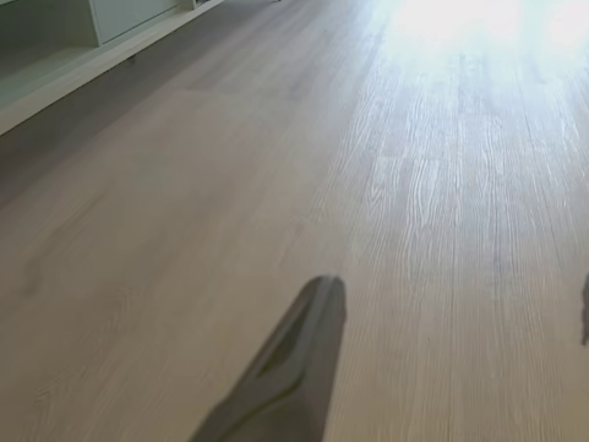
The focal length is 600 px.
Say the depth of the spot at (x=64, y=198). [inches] around 48.6 in
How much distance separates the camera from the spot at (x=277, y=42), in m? around 2.065 m
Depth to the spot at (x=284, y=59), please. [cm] around 190.3 cm
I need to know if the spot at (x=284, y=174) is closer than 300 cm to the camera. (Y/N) Y
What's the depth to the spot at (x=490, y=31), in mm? around 2191 mm
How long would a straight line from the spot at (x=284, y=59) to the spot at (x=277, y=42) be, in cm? around 19.0 cm
